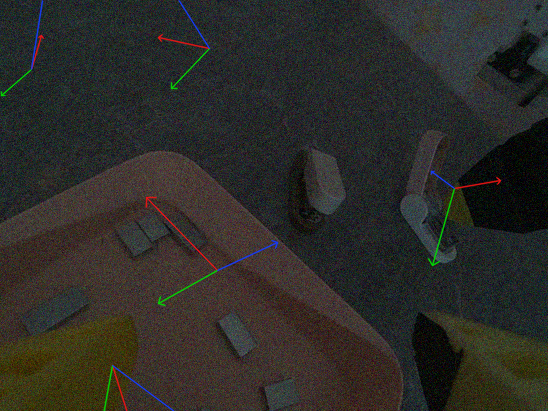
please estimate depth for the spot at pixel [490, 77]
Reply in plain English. I'd estimate 0.226 m.
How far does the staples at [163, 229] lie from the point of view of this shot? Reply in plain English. The staples at [163, 229] sit about 0.201 m away.
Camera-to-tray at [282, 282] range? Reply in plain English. The camera is 0.193 m from the tray at [282, 282].
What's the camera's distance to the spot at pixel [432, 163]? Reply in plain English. Roughly 0.288 m.
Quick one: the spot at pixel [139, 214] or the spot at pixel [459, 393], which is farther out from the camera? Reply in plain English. The spot at pixel [139, 214] is more distant.
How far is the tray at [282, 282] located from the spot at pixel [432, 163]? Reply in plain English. My estimate is 0.182 m.
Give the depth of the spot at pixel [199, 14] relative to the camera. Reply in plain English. It's roughly 0.362 m from the lens.
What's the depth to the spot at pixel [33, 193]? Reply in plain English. About 0.190 m from the camera.
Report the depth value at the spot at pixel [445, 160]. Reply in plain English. Depth: 0.395 m.
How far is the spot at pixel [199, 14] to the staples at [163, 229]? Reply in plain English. It's about 0.274 m.
